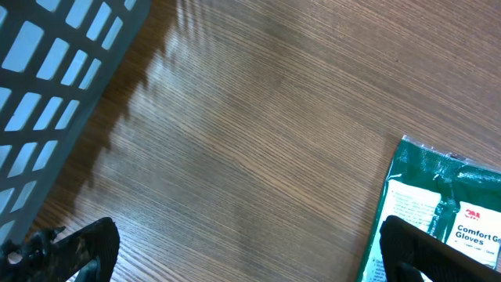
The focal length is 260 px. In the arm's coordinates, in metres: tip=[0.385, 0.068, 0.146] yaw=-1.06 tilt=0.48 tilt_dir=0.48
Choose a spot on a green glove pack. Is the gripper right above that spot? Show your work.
Green glove pack: at (441, 193)
Where the gripper would land: (247, 179)
Gap right in the picture: about 0.193 m
Gap up in the picture: about -0.012 m
Picture right, in the arm's axes = (cos(yaw), sin(yaw)) = (cos(-1.06), sin(-1.06)) = (0.489, -0.872)
Picture up, in the arm's axes = (-sin(yaw), cos(yaw)) = (0.872, 0.489)
Move = gap right * picture right + gap up * picture up = 0.193 * (0.489, -0.872) + (-0.012) * (0.872, 0.489) = (0.084, -0.174) m
New position = tip + move = (0.385, 0.068) + (0.084, -0.174) = (0.469, -0.106) m
Distance to move = sqrt(0.084^2 + (-0.174)^2) = 0.193 m
Lined up (within 0.02 m)? 0.193 >= 0.02, so no
